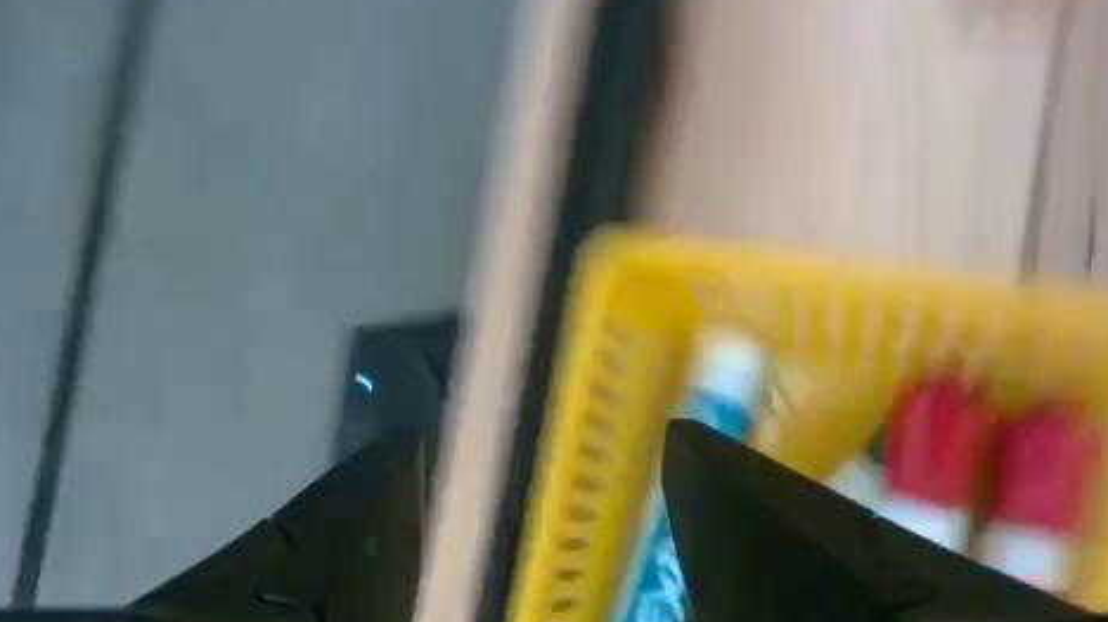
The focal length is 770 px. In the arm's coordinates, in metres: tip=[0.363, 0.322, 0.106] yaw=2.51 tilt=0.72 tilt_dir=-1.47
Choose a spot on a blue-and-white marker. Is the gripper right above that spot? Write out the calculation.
Blue-and-white marker: at (656, 599)
Going straight down, the gripper lands at: (730, 456)
Offset right in the image: about -0.012 m
Offset up in the image: about -0.033 m
Image right, in the arm's axes = (cos(yaw), sin(yaw)) = (cos(2.51), sin(2.51)) = (-0.807, 0.590)
Image up, in the arm's axes = (-sin(yaw), cos(yaw)) = (-0.590, -0.807)
Move = offset right * image right + offset up * image up = -0.012 * (-0.807, 0.590) + (-0.033) * (-0.590, -0.807) = (0.029, 0.020) m
Goal = tip + move = (0.363, 0.322) + (0.029, 0.020) = (0.392, 0.342) m
Length of the move = sqrt(0.029^2 + 0.020^2) = 0.035 m
Lined up (within 0.02 m)? 0.035 >= 0.02, so no
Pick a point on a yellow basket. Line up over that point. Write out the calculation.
Yellow basket: at (832, 344)
Going straight down, the gripper lands at: (730, 456)
Offset right in the image: about 0.029 m
Offset up in the image: about 0.025 m
Image right, in the arm's axes = (cos(yaw), sin(yaw)) = (cos(2.51), sin(2.51)) = (-0.807, 0.590)
Image up, in the arm's axes = (-sin(yaw), cos(yaw)) = (-0.590, -0.807)
Move = offset right * image right + offset up * image up = 0.029 * (-0.807, 0.590) + 0.025 * (-0.590, -0.807) = (-0.038, -0.003) m
Goal = tip + move = (0.363, 0.322) + (-0.038, -0.003) = (0.325, 0.319) m
Length of the move = sqrt((-0.038)^2 + (-0.003)^2) = 0.038 m
Lined up before the move (within 0.02 m)? 0.038 >= 0.02, so no
